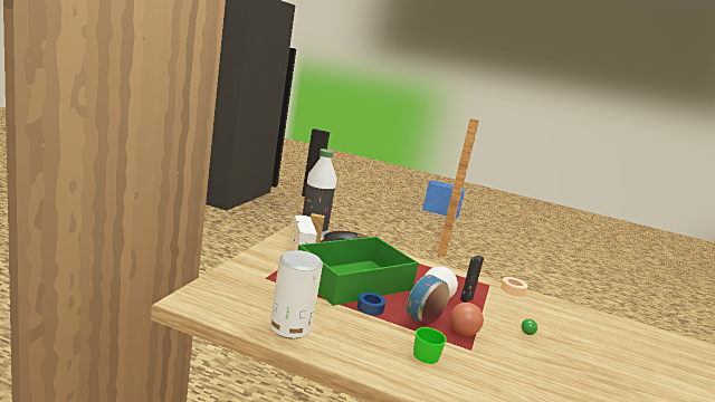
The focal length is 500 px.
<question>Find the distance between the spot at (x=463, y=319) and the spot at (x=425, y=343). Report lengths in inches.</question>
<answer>4.5</answer>
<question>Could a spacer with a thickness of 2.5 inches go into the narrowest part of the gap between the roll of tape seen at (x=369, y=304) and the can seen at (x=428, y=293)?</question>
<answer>No</answer>
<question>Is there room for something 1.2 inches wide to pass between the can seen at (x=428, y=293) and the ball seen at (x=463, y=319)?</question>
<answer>No</answer>
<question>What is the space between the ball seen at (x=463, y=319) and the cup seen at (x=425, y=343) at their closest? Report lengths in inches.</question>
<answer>2.6</answer>
